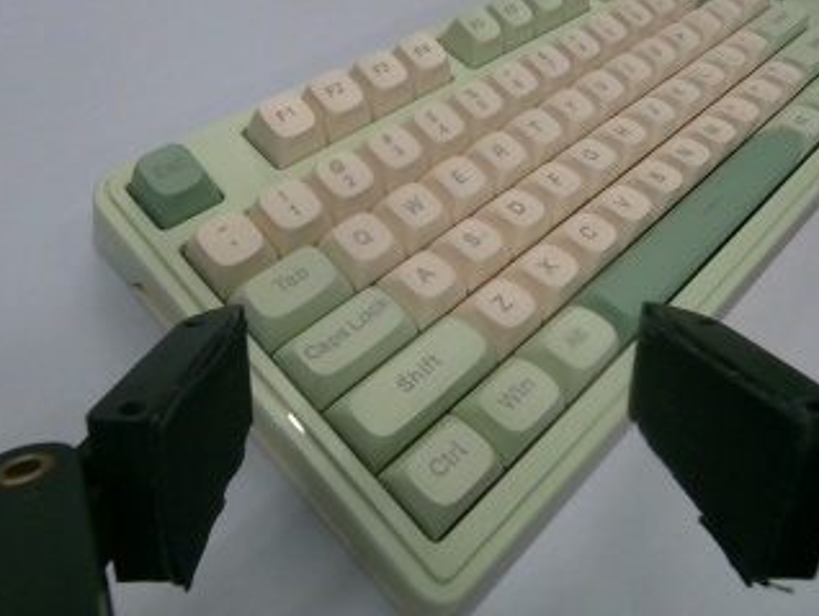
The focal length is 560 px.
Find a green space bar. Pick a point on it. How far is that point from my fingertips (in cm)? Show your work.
Where the fingertips would meet: pixel (431, 344), depth ≈ 11.4 cm
Green space bar: pixel (655, 266), depth ≈ 15.6 cm
Forward = object depth - fingertip depth = 15.6 - 11.4 = 4.2 cm
Right of the fingertips ≈ 6.6 cm
Down from the fingertips ≈ -1.9 cm
Total distance = √(forward² + right² + down²) = √(4.2² + 6.6² + (-1.9)²) = 8.1 cm
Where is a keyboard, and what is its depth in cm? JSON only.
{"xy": [555, 166], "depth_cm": 17.3}
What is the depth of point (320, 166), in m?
0.16
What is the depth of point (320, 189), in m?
0.15
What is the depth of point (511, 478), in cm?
12.2
